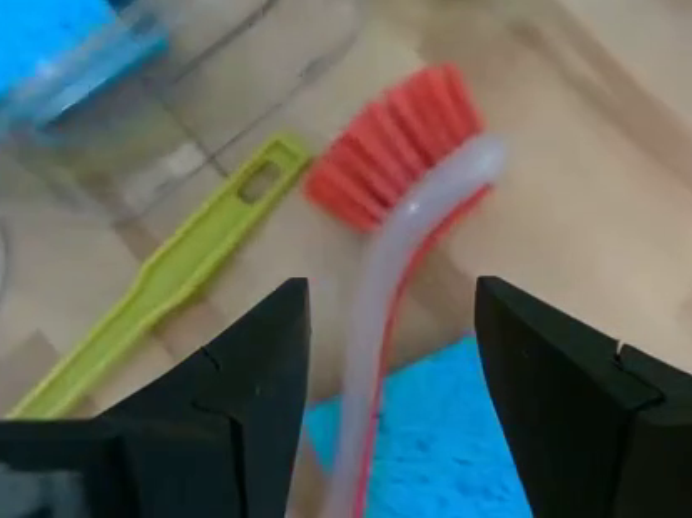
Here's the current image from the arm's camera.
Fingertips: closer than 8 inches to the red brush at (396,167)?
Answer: yes
